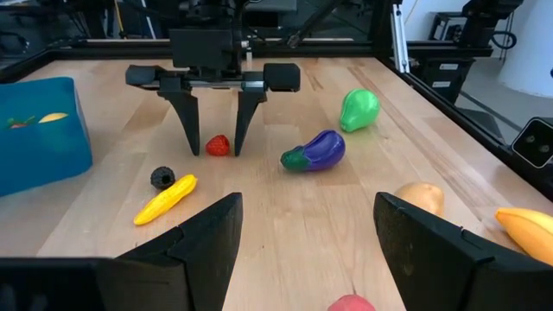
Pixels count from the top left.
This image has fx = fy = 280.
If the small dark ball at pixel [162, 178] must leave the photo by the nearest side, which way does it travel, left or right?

Left.

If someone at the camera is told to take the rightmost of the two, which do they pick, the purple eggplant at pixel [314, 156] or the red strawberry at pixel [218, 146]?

The purple eggplant.

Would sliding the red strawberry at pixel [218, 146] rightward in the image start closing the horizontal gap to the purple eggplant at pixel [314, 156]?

Yes.

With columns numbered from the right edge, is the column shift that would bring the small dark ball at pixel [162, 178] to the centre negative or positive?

Negative.

